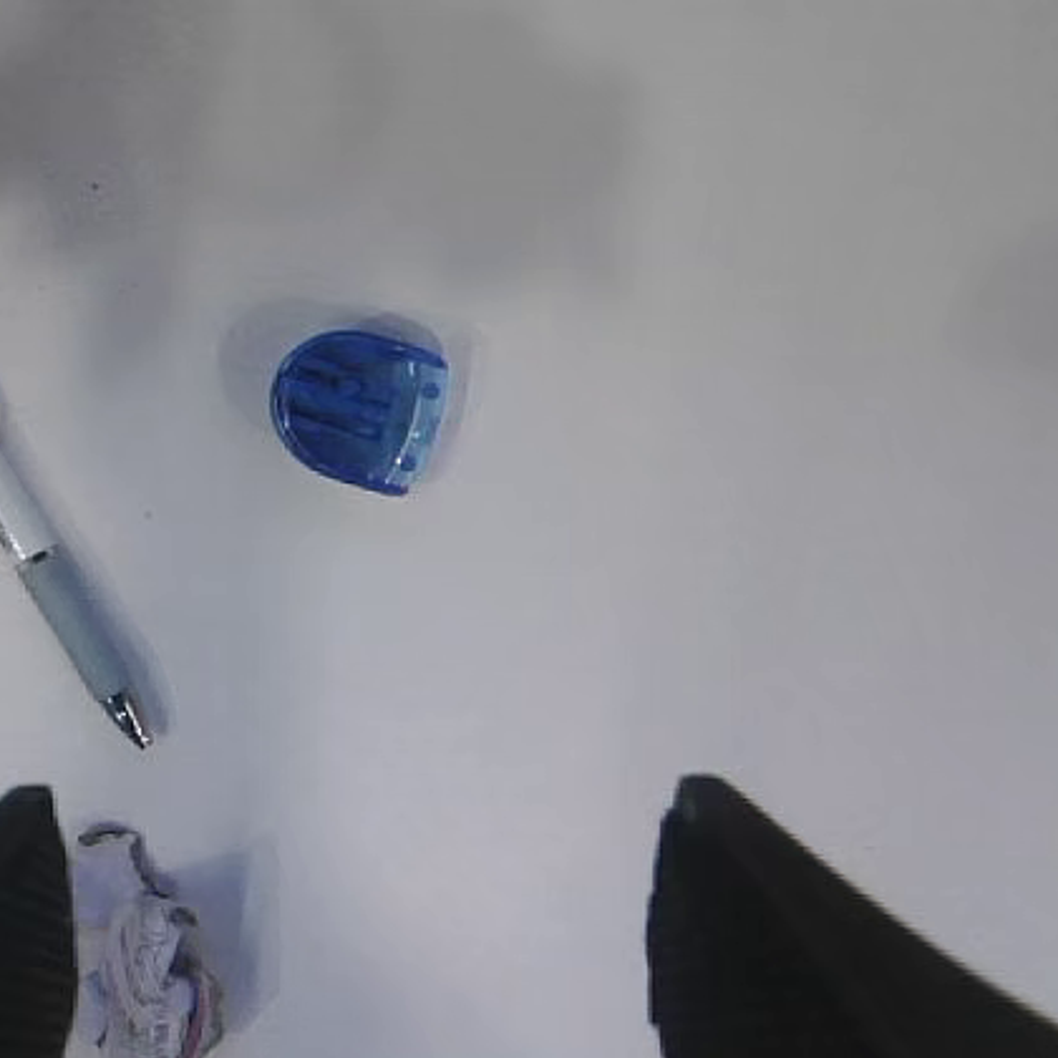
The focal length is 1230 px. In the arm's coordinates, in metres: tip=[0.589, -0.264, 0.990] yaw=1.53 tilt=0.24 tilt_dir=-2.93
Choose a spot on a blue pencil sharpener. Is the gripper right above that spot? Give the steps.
Blue pencil sharpener: pixel (364, 411)
Where the gripper would land: (385, 507)
Error right in the picture ≈ -0.005 m
Error up in the picture ≈ 0.026 m
Picture right, in the arm's axes = (cos(yaw), sin(yaw)) = (cos(1.53), sin(1.53)) = (0.041, 0.999)
Picture up, in the arm's axes = (-sin(yaw), cos(yaw)) = (-0.999, 0.041)
Move = error right * picture right + error up * picture up = -0.005 * (0.041, 0.999) + 0.026 * (-0.999, 0.041) = (-0.026, -0.004) m
New position = tip + move = (0.589, -0.264) + (-0.026, -0.004) = (0.563, -0.268) m
Length of the move = sqrt((-0.026)^2 + (-0.004)^2) = 0.026 m
Lined up (within 0.02 m)? 0.026 >= 0.02, so no
